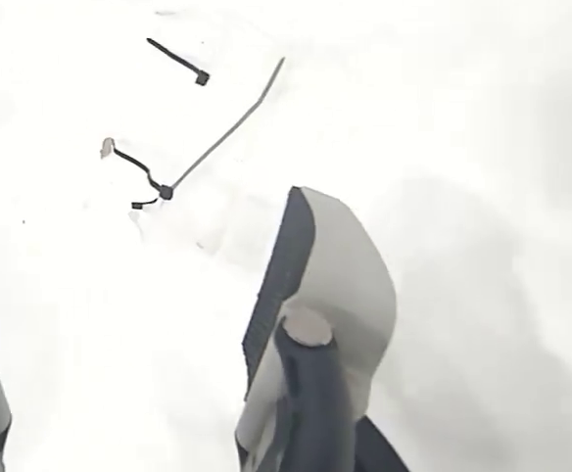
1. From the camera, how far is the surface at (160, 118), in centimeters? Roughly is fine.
Around 23 cm
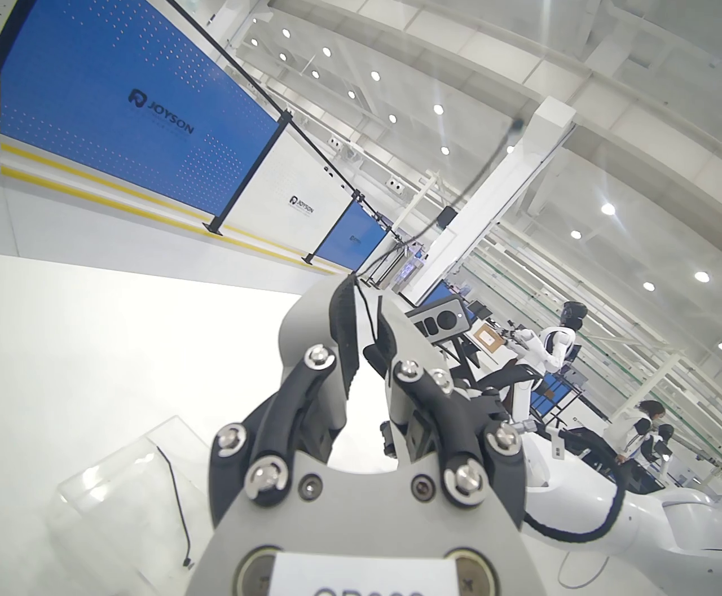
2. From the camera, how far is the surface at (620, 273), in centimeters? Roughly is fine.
Around 476 cm
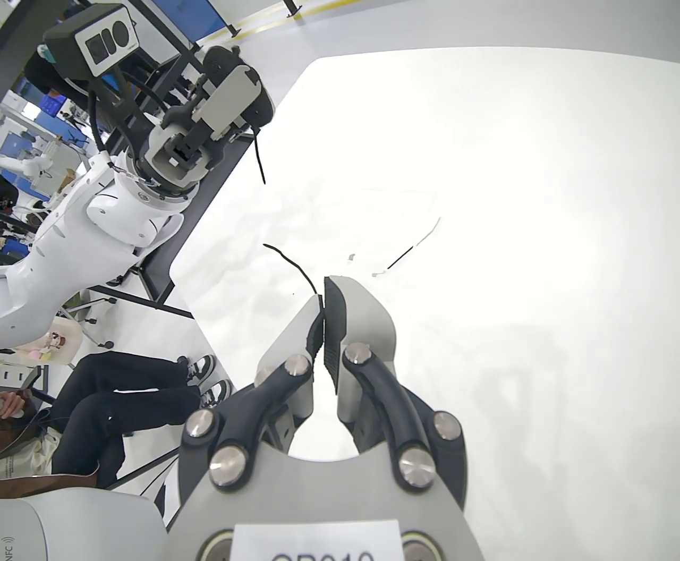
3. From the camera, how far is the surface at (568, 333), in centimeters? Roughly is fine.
Around 20 cm
